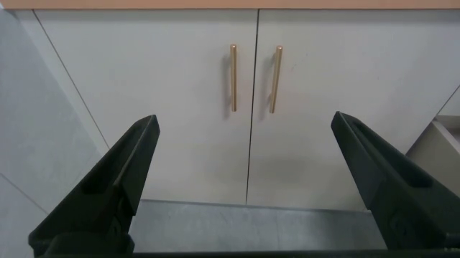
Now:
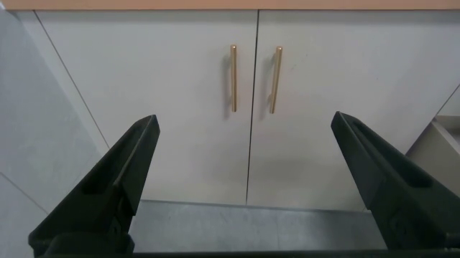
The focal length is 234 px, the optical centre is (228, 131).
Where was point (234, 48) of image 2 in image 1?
[234, 47]
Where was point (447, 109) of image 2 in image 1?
[447, 109]
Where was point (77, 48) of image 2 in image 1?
[76, 47]
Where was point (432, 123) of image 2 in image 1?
[432, 123]
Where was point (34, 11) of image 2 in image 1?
[33, 10]
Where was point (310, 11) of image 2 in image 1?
[310, 11]
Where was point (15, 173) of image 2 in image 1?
[14, 173]
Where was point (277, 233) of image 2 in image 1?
[277, 233]
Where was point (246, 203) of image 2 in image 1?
[246, 203]
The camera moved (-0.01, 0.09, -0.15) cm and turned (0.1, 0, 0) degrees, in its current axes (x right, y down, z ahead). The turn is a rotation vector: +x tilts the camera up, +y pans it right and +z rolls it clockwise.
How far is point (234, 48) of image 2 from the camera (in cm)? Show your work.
Match in image 1: (234, 47)
Lens distortion: small
Without the rotation = (234, 47) rotated by (-0.1, 0, 0) degrees = (234, 47)
Disparity in y = 47 - 48 = -1 px, too small to triangulate
Depth ~ 39.7 cm
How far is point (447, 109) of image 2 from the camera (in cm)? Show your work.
Match in image 1: (447, 109)
Lens distortion: too large to triangulate
Depth ~ 48.8 cm
